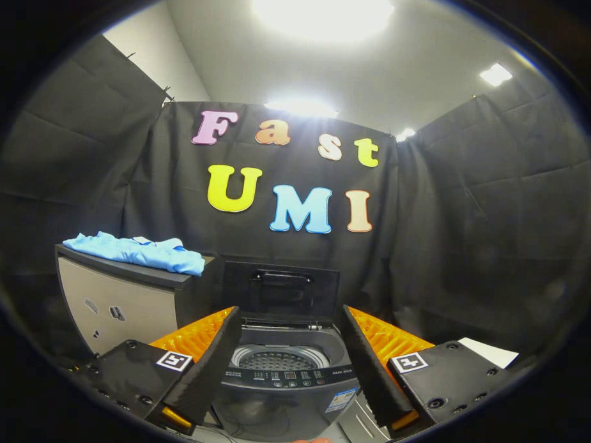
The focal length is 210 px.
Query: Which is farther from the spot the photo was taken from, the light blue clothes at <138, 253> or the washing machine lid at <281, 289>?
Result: The washing machine lid
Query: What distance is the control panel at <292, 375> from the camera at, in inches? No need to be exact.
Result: 15 inches
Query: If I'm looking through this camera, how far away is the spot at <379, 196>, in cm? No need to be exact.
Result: 126 centimetres
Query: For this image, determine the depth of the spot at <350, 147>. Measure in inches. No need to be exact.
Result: 52 inches
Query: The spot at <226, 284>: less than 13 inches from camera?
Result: Nope
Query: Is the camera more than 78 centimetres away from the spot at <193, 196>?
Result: Yep
